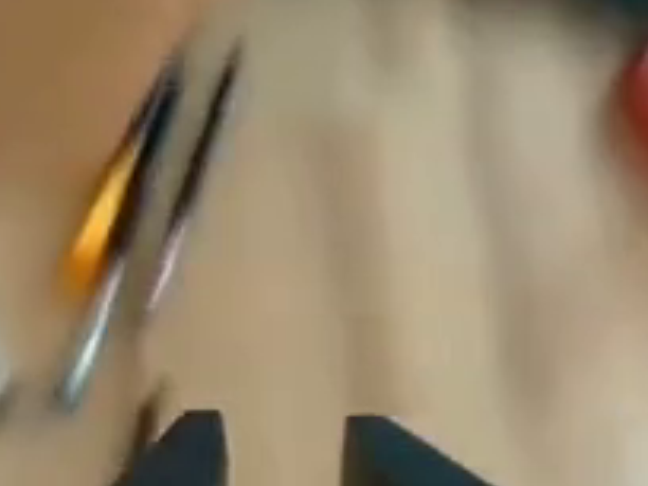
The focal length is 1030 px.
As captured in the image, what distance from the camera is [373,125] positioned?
415 mm

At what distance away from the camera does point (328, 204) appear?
0.375m

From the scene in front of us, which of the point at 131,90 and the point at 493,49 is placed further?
the point at 493,49

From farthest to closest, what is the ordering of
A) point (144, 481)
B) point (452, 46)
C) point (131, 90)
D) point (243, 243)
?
point (452, 46) > point (243, 243) > point (131, 90) > point (144, 481)

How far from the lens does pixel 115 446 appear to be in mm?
276

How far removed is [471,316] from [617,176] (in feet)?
0.446

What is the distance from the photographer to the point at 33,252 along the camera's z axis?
0.992 feet

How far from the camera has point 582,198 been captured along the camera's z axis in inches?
17.73

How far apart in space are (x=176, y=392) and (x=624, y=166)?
265 millimetres

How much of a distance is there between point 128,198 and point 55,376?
0.074 m

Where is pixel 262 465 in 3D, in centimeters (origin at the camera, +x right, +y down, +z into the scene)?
(-1.8, 6.4, 29.4)

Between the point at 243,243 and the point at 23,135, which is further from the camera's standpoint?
the point at 243,243

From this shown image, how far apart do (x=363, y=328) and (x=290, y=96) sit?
4.15 inches

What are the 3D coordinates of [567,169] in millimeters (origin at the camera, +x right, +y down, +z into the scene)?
(102, -30, 459)

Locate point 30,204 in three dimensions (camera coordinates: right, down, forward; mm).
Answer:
(-92, -12, 313)

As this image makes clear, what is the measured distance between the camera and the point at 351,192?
38.5 cm

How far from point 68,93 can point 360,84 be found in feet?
0.534

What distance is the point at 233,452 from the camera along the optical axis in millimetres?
292

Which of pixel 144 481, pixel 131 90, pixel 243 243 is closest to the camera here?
pixel 144 481

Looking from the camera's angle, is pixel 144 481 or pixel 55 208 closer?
pixel 144 481

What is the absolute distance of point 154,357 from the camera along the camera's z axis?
0.982 ft

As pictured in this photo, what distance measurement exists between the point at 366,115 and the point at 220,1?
0.245 ft

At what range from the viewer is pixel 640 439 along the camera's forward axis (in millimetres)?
375
